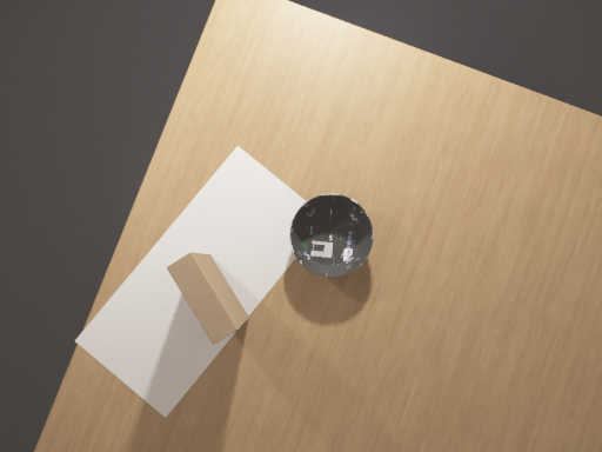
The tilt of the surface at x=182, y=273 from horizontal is 0°.
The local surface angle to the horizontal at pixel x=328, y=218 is 0°.
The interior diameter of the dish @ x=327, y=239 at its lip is 140 mm.
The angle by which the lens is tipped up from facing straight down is 4°.
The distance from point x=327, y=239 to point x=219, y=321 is 278 mm.
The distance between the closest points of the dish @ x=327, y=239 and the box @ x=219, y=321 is 126 mm.
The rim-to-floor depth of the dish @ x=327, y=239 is 44 mm.
